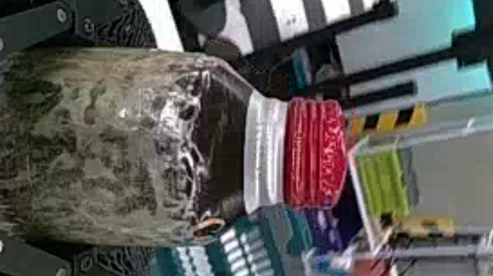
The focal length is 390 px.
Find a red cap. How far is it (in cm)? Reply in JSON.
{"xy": [316, 150], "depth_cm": 14.1}
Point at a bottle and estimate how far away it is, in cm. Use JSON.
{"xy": [138, 150], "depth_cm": 11.9}
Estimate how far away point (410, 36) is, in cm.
198.3
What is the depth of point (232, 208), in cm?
13.7
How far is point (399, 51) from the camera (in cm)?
202.8
